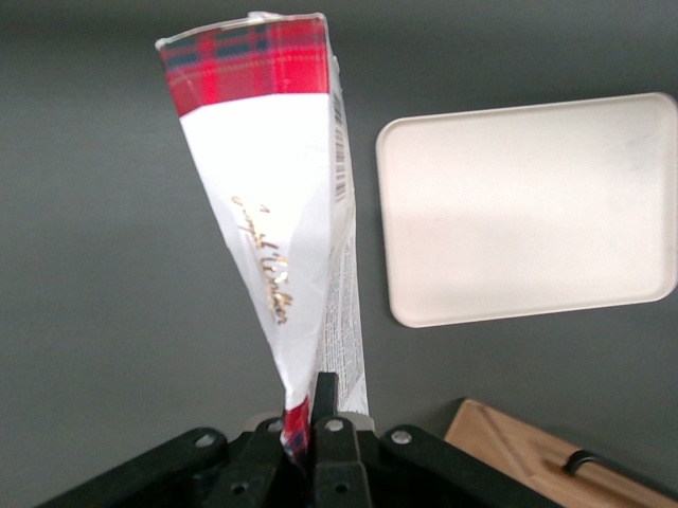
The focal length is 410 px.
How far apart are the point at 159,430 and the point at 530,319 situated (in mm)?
524

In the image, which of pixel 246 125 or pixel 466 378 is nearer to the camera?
pixel 246 125

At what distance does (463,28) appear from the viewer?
502mm

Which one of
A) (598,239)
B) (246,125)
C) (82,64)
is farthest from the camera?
(598,239)

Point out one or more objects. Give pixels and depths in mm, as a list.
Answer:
- tray [528, 206]: 530 mm
- box [279, 238]: 107 mm

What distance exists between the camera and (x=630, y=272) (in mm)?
544

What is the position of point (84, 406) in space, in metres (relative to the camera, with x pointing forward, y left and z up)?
(0.548, 0.346, -0.198)

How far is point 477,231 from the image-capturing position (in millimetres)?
533

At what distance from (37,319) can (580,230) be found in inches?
28.20

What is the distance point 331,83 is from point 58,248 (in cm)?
55.0

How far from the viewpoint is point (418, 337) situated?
1.804 ft

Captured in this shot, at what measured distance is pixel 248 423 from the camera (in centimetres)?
53.8

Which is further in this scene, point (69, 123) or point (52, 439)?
point (52, 439)

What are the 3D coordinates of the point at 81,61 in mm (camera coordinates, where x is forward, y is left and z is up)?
(493, 315, 239)

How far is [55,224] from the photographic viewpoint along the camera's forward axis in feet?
1.693

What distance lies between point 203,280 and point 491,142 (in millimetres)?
408

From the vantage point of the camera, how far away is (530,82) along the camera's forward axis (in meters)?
0.512

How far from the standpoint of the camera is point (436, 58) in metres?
0.506
